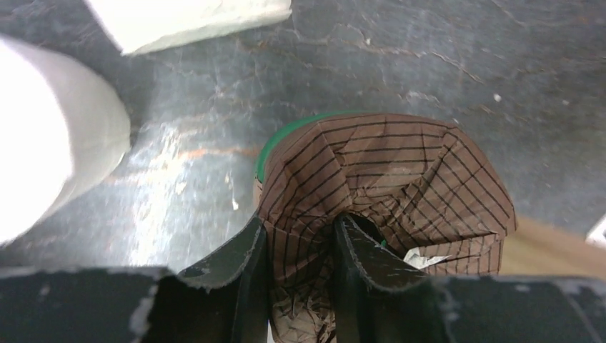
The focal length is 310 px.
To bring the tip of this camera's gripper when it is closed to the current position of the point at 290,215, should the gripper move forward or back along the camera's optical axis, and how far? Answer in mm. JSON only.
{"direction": "back", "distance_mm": 35}

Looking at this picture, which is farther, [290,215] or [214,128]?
[214,128]

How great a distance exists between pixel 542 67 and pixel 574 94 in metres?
0.061

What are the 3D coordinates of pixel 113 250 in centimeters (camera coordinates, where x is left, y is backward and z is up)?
(15.9, -25.1, -6.3)

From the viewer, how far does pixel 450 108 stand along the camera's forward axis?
310mm

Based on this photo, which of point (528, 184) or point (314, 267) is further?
point (528, 184)

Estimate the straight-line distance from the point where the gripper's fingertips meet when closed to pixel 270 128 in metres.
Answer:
0.133

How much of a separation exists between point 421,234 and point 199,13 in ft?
0.521

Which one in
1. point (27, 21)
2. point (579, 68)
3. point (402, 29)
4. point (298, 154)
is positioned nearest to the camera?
point (298, 154)

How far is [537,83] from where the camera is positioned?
13.11 inches

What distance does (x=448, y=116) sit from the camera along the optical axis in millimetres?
312

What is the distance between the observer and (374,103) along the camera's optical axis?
28.7 cm

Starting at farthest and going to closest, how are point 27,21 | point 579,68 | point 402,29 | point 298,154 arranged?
1. point 579,68
2. point 402,29
3. point 27,21
4. point 298,154

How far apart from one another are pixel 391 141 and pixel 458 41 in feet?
0.790

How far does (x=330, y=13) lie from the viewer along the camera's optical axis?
26.0 centimetres

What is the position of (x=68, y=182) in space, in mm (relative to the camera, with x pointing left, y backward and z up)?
(115, -147, -5)

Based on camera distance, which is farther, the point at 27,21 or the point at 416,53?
the point at 416,53

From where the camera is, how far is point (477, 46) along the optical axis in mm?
304

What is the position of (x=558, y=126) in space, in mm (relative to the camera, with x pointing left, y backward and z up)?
(-289, -353, 54)

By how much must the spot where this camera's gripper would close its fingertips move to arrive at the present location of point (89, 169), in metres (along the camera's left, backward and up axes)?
(0.119, -0.021, 0.020)

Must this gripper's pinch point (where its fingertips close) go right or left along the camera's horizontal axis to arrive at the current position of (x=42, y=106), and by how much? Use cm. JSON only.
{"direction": "left", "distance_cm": 11.5}

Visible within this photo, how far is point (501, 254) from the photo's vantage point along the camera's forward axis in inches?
5.13

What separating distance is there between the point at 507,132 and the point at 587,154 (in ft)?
0.433

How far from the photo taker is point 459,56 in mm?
301

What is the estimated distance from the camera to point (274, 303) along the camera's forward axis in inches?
4.43

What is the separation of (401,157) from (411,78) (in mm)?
200

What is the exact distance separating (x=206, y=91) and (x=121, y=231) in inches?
5.21
